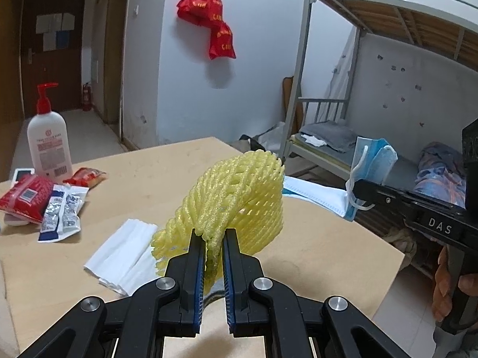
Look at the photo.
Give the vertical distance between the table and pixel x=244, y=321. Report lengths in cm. 18.2
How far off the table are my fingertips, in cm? 16.1
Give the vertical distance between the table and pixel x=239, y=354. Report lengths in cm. 0.0
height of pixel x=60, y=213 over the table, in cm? 2.1
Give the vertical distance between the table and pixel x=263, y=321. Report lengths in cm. 18.2
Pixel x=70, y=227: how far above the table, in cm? 1.6
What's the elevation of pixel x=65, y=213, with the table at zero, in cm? 2.1
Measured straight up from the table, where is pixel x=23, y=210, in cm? 3.9
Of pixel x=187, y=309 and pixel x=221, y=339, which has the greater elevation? pixel x=187, y=309
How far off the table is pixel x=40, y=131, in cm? 12.1
